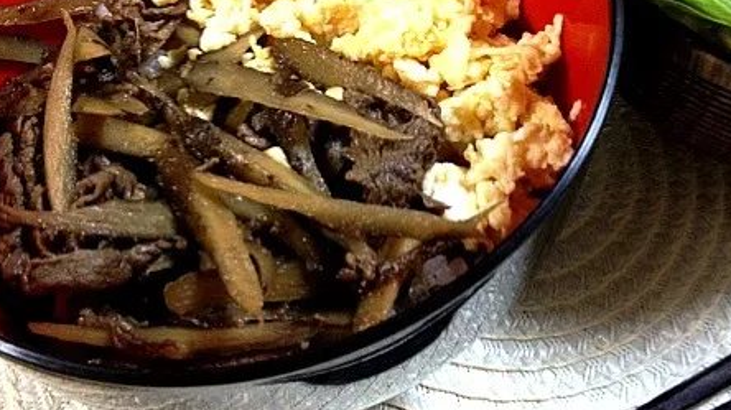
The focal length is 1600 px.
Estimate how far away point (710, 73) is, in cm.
34.4
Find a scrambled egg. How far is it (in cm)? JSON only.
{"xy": [377, 25], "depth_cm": 36.0}
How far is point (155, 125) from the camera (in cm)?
34.5
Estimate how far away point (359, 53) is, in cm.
35.9
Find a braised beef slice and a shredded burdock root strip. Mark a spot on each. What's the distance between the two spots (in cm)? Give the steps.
Braised beef slice: at (392, 155), depth ≈ 33.6 cm
Shredded burdock root strip: at (349, 213), depth ≈ 32.5 cm
Difference in the image plane ≈ 1.4 cm
Depth difference = 33.6 − 32.5 = 1.1 cm
Total distance = √(difference in the image plane² + depth difference²) = √(1.4² + 1.1²) = 1.8 cm
